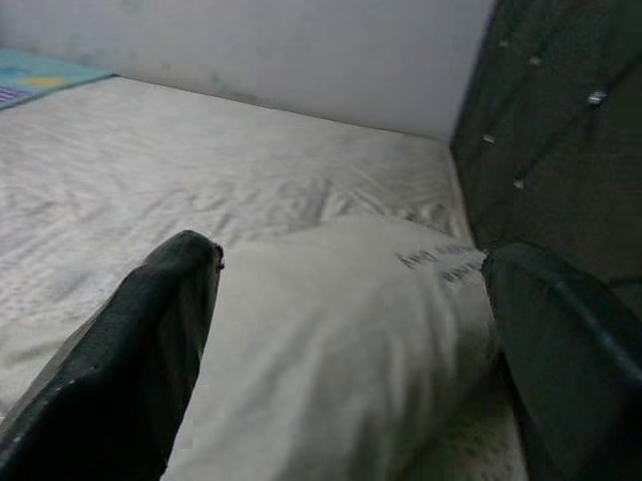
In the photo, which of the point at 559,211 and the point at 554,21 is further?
the point at 554,21

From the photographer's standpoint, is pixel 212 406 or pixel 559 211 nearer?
pixel 212 406

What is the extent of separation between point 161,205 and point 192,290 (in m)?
0.790

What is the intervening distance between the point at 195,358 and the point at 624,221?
441 mm

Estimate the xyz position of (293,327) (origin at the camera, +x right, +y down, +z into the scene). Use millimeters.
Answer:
(-26, 83, 374)

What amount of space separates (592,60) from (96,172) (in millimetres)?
909

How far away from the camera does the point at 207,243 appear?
0.094m

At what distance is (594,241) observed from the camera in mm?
431

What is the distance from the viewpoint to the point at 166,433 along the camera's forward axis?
0.235 feet

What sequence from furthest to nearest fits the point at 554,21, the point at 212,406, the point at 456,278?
the point at 554,21 > the point at 456,278 > the point at 212,406

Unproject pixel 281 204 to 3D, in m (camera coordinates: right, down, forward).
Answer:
(-0.087, -0.066, 0.878)

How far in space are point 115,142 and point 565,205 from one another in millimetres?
979

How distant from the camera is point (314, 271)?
1.446ft

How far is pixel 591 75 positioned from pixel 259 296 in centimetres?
48.9

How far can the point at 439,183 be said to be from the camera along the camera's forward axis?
1058 millimetres

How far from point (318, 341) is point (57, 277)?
46.5cm

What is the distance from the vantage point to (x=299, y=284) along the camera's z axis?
42.0cm

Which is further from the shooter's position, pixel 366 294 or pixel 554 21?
pixel 554 21

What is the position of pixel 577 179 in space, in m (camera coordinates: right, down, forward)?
(0.307, -0.067, 0.492)

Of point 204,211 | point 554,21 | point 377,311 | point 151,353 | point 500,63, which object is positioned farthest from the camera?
point 500,63

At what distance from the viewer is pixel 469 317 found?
1.486 feet

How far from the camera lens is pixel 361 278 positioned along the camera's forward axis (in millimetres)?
441

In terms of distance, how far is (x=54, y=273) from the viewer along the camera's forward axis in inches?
24.31
